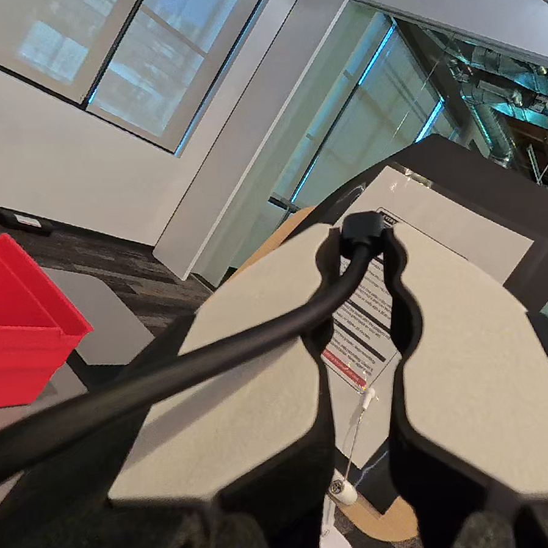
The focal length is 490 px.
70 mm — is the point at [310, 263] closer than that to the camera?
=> no
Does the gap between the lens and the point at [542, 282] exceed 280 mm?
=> yes
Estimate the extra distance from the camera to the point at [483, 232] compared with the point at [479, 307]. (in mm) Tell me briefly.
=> Approximately 401 mm.
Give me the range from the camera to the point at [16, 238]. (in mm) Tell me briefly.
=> Maybe 2988 mm.
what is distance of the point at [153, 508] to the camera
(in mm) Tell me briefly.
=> 68 mm or so.
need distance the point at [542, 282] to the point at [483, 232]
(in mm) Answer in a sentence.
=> It's about 80 mm.
